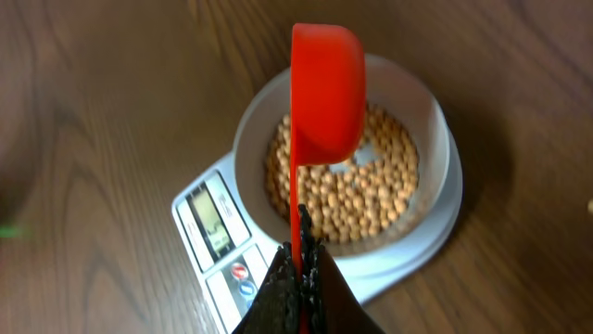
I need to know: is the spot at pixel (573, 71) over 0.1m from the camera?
yes
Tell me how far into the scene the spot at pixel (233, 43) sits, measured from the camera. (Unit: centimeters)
about 32.6cm
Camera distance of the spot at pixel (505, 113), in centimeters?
about 22.0cm
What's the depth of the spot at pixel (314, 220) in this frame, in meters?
about 0.186m
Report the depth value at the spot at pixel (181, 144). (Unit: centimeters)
about 30.8cm
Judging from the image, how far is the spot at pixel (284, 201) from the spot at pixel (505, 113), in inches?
about 6.9in
